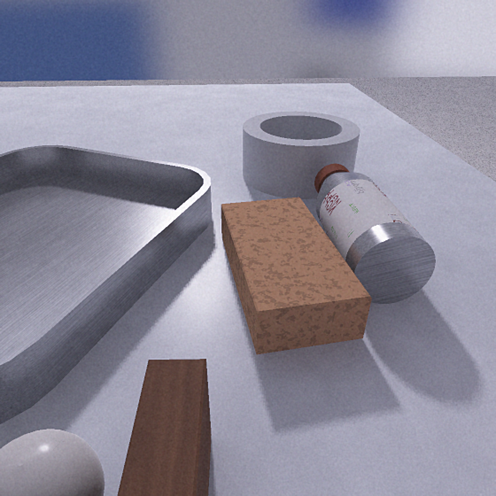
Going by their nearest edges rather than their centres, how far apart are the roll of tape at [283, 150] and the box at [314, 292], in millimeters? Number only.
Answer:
56
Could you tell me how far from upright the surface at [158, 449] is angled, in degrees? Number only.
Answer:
90
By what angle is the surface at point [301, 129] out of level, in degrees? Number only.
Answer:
90
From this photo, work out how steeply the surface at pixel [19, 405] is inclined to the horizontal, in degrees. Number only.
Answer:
90
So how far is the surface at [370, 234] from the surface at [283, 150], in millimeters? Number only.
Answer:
140
